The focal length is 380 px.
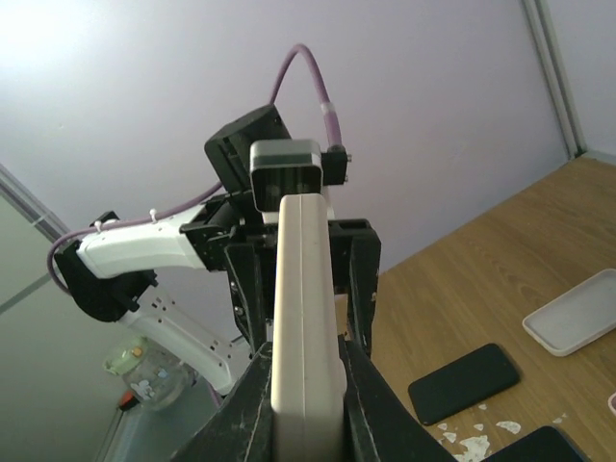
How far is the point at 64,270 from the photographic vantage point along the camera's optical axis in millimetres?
461

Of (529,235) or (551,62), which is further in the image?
(551,62)

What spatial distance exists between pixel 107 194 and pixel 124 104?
0.612 feet

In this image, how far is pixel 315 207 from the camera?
10.0 cm

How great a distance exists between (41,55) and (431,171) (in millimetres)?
767

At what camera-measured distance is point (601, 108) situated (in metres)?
0.697

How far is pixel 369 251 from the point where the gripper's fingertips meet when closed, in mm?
153

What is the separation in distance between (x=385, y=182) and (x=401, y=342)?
1.105ft

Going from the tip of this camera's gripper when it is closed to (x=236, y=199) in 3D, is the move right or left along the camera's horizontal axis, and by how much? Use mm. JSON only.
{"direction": "left", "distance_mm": 67}

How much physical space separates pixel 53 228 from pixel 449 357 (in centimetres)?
78.7

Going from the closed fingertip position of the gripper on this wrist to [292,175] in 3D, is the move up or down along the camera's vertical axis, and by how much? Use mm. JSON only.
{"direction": "up", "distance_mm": 66}

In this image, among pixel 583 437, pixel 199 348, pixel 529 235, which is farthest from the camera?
pixel 529 235

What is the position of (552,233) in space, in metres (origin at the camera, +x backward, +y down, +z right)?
(-0.652, 0.002, 0.425)

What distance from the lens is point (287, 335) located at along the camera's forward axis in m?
0.071

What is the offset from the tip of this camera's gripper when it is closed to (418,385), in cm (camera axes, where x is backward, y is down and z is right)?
(-46.3, 19.5, 16.2)

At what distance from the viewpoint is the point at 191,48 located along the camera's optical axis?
667 mm

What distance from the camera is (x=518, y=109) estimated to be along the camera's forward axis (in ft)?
2.549

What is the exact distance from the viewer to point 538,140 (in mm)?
807

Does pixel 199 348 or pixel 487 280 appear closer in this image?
pixel 199 348

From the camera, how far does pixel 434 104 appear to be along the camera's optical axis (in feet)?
2.479

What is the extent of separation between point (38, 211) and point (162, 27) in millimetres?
435

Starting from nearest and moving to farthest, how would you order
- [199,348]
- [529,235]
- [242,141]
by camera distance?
[242,141]
[199,348]
[529,235]

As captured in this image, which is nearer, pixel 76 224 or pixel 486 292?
pixel 486 292

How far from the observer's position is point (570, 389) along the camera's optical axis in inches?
17.61

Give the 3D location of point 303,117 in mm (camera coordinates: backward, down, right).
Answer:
(-737, -224, -11)

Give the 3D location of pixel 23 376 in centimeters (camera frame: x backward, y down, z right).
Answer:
(-96.1, 37.2, -73.8)

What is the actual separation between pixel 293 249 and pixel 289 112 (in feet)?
2.250
